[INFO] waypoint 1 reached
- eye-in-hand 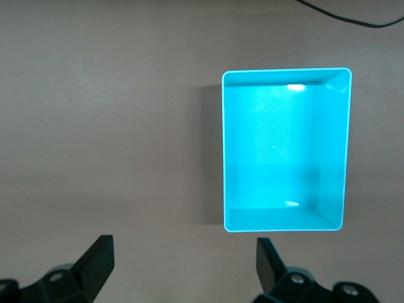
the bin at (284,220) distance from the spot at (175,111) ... 0.347 metres
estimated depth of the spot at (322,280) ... 0.617 metres
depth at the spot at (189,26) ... 0.538 metres
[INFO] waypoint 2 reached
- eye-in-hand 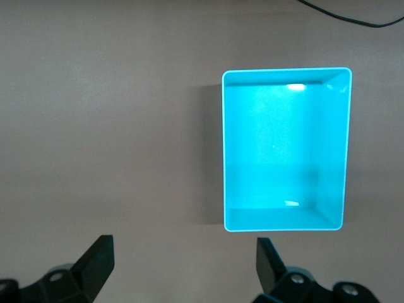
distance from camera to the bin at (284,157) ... 0.574 metres
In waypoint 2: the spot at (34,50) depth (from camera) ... 0.557 metres
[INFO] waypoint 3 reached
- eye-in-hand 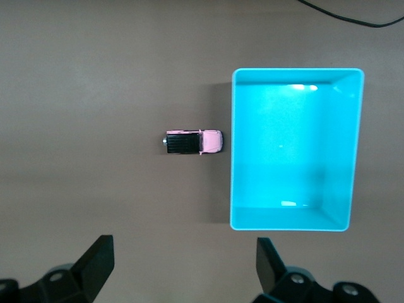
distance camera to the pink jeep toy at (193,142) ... 0.536 metres
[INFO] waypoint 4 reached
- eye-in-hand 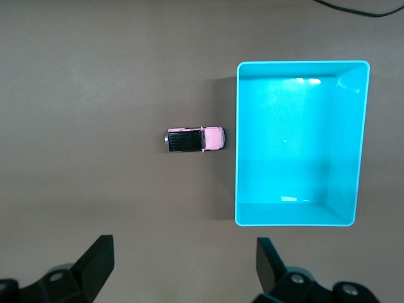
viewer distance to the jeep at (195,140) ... 0.530 metres
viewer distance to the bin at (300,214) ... 0.533 metres
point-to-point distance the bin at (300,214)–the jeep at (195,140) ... 0.281 metres
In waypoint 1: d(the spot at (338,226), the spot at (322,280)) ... 0.219 metres
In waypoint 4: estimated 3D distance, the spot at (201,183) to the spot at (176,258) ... 0.213 metres
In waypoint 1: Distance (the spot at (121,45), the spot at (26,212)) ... 0.482 metres
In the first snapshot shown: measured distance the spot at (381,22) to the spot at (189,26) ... 0.414 metres
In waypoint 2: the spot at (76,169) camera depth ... 0.596 metres
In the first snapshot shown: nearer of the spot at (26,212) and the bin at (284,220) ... the bin at (284,220)
